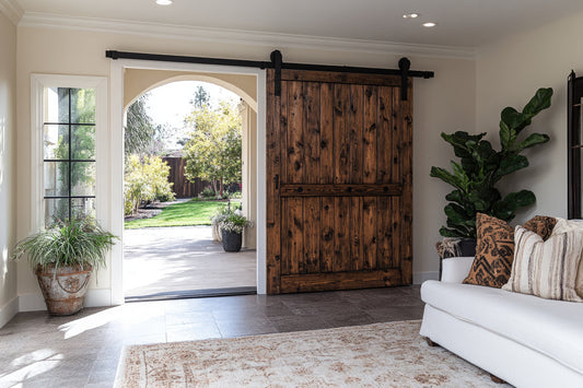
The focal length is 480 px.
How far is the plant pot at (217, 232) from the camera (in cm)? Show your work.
Edge pixels: (215, 224), (217, 241)
Physical size ≈ 36.0 cm
Size in the image = √((217 − 215)² + (241 − 224)²) = 17 px
Distance from the camera = focal length × physical size / size in the image = 480 × 36.0 / 17 = 1016.5 cm
